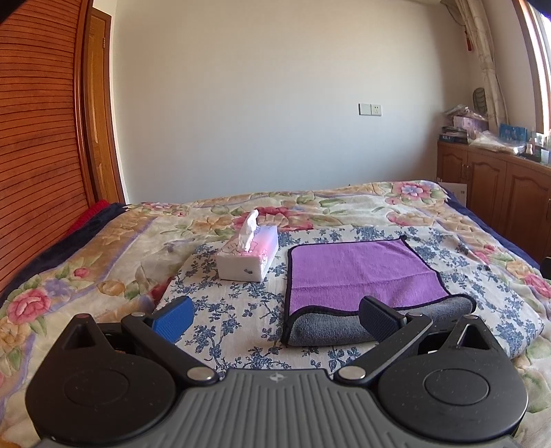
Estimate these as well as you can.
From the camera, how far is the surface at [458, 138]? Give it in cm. 134.7 centimeters
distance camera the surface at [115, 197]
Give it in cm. 163.1 centimeters
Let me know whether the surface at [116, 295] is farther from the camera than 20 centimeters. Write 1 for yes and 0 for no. 1
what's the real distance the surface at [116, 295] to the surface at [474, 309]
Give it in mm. 666 millimeters
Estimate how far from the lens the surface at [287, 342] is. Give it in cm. 30.3 centimeters
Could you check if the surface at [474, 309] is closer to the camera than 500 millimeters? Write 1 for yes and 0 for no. 1
